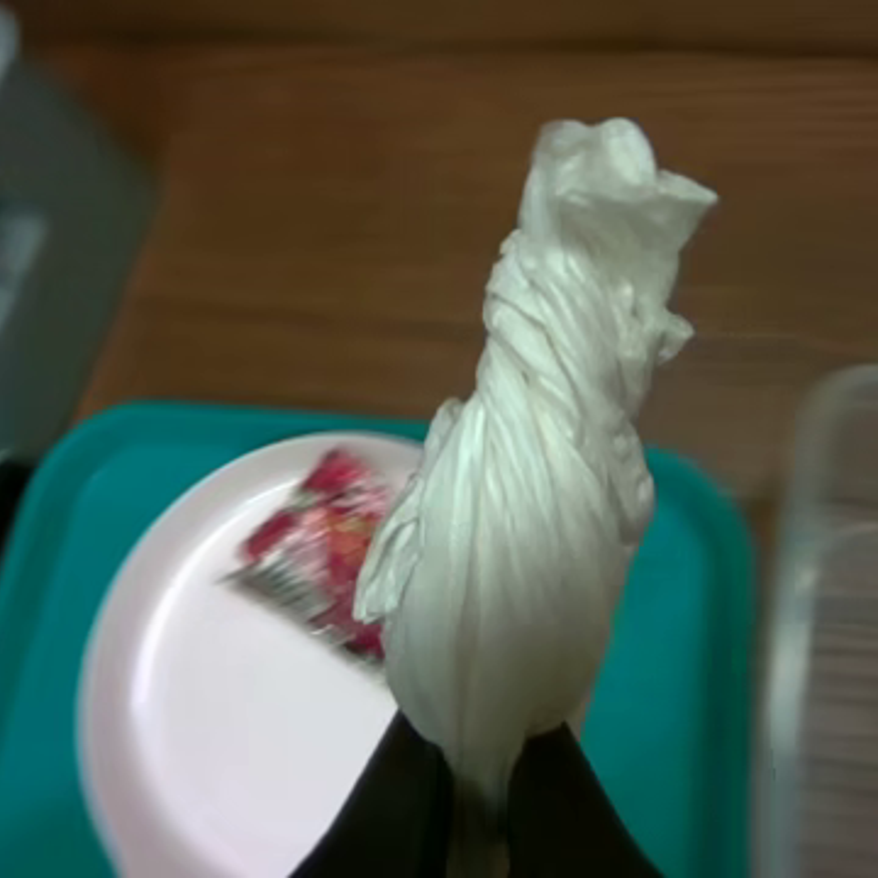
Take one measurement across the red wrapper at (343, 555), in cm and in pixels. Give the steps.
Physical span ≈ 6.1 cm
Opposite edges: (300, 619), (389, 488)
Span in pixels = √((389 - 300)² + (619 - 488)²) = 158 px
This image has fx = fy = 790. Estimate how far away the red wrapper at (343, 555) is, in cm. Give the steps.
Distance from the camera = focal length · physical span / span in pixels = 790 · 6.1 / 158 = 30.5 cm
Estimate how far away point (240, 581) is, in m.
0.317
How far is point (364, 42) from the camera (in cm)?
41.9
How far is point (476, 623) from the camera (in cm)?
8.0
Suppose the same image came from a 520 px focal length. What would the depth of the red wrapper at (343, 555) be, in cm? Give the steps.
Distance from the camera = focal length · physical span / span in pixels = 520 · 6.1 / 158 = 20.1 cm
